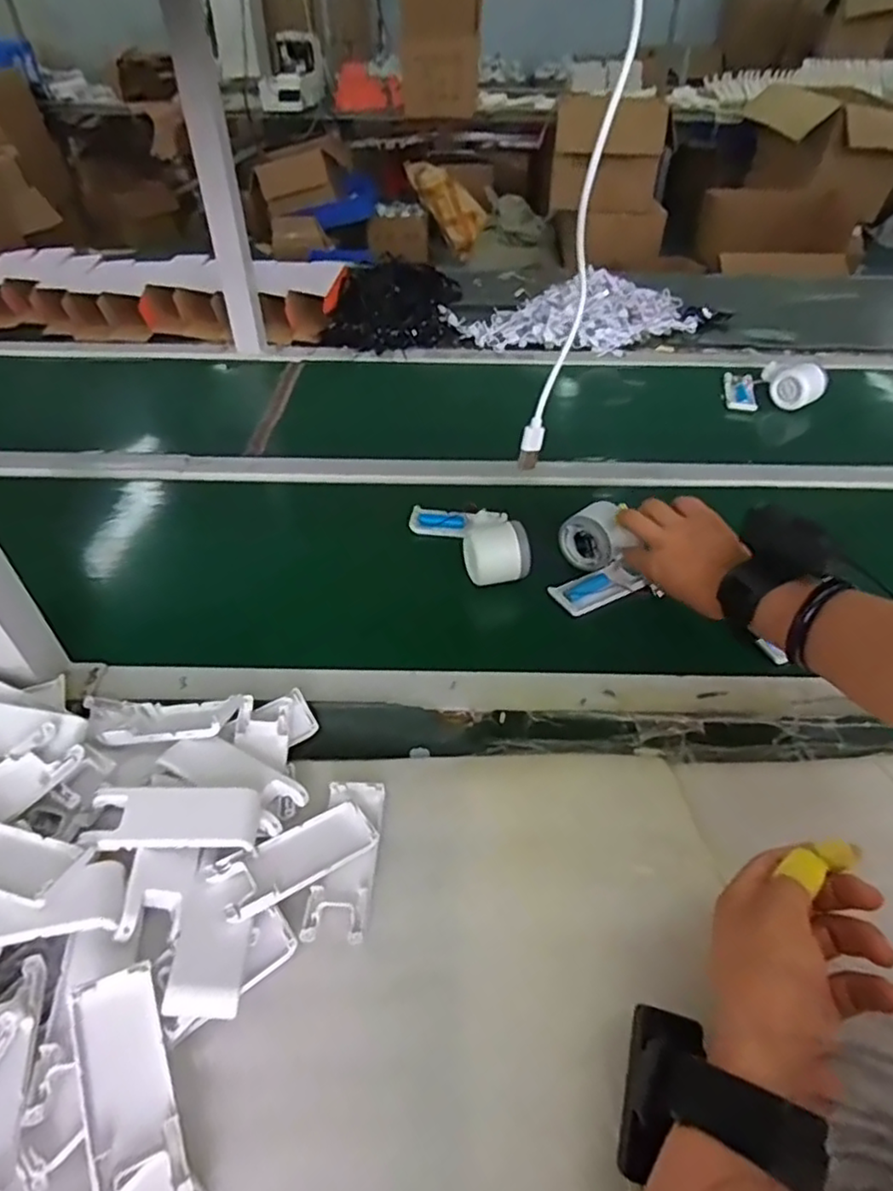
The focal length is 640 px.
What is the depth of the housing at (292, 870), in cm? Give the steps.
Edges: (224, 911), (376, 830)
Physical size: about 11.0 cm
Size in pixels = sqrt((376 - 224)^2 + (911 - 830)^2) = 172 px
Distance = focal length * physical size / size in pixels = 640 * 11.0 / 172 = 40.9 cm
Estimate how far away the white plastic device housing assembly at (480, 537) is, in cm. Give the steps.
Edges: (409, 530), (527, 537)
Physical size: about 12.3 cm
Size in pixels = sqrt((527 - 409)^2 + (537 - 530)^2) = 118 px
Distance = focal length * physical size / size in pixels = 640 * 12.3 / 118 = 66.7 cm
